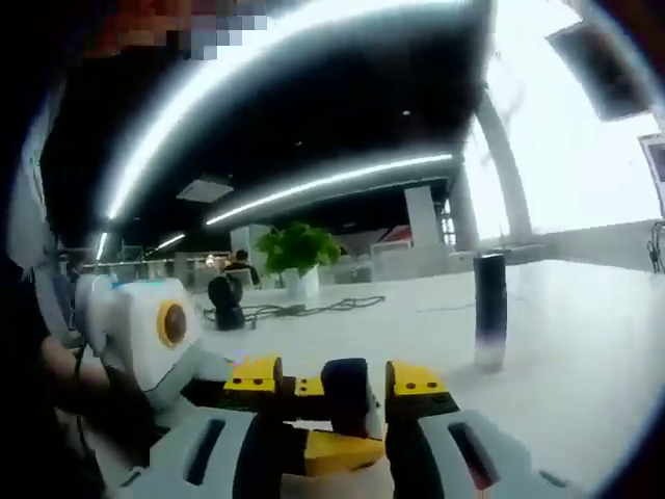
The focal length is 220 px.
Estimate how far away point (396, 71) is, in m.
1.645
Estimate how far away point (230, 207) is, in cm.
430.2
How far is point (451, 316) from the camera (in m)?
0.379
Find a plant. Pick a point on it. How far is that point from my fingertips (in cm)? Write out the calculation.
Where the fingertips would meet: at (361, 346), depth ≈ 12.8 cm
Plant: at (301, 246), depth ≈ 83.0 cm
Forward = object depth − fingertip depth = 83.0 − 12.8 = 70.2 cm
Right of the fingertips ≈ -16.7 cm
Down from the fingertips ≈ -9.3 cm
Total distance = √(forward² + right² + down²) = √(70.2² + (-16.7)² + (-9.3)²) = 72.8 cm
